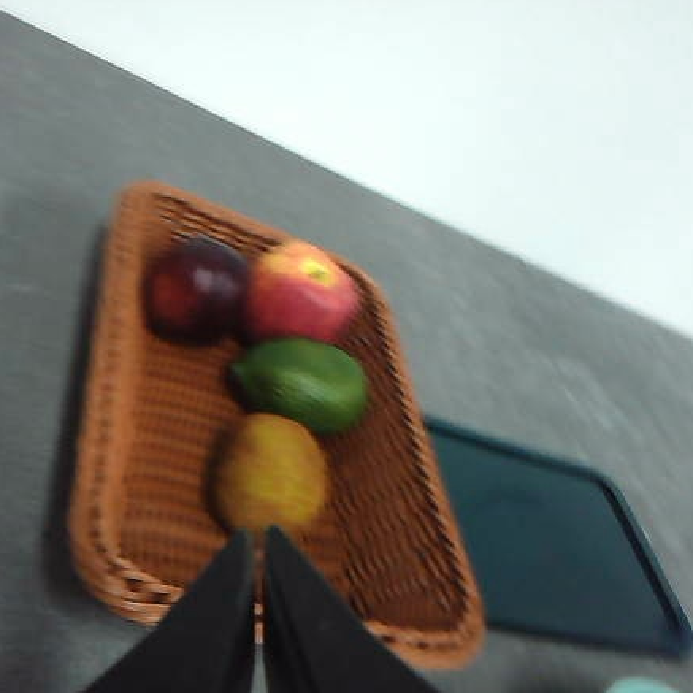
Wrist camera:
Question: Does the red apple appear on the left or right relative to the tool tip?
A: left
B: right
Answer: B

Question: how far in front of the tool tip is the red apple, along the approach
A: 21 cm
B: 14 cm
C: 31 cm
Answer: C

